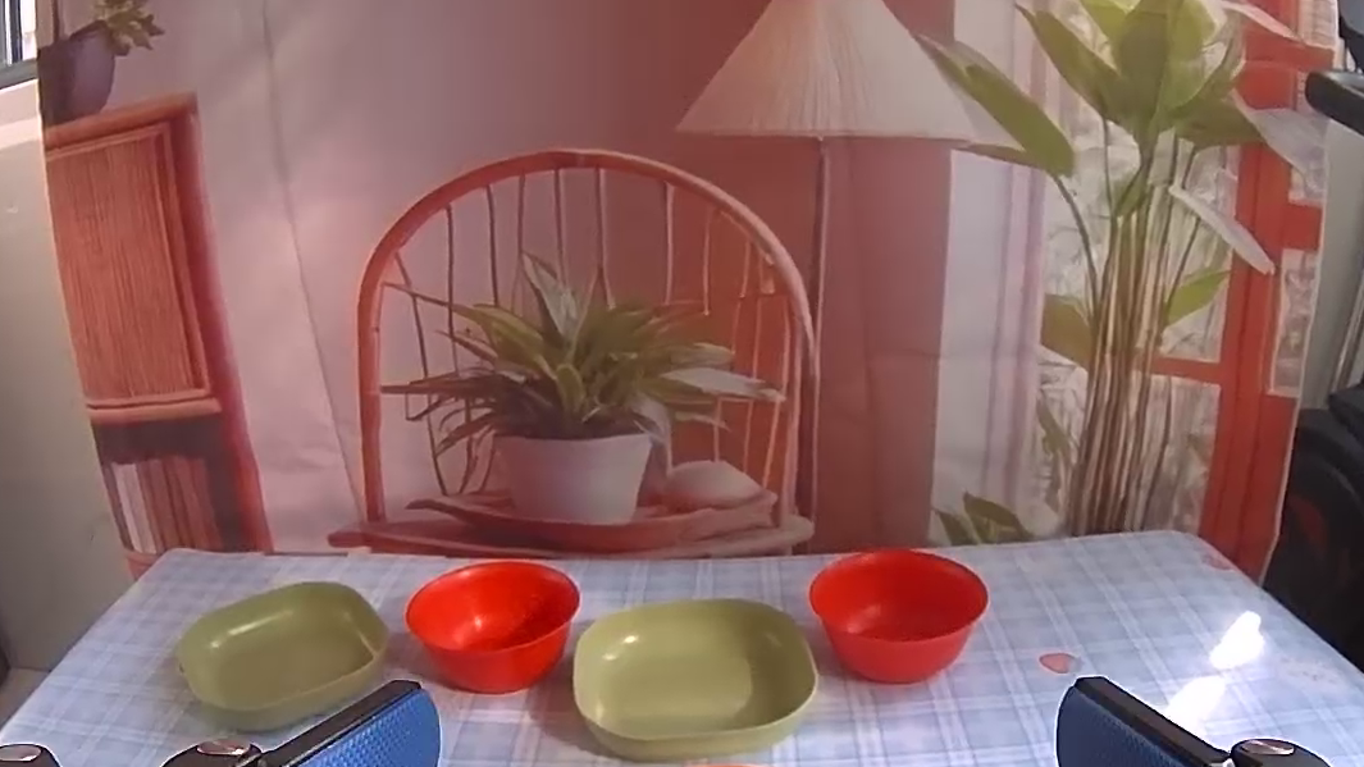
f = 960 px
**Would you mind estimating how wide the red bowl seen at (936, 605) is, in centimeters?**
around 10.9 centimetres

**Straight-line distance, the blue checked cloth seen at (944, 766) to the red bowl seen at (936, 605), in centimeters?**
around 14.0 centimetres

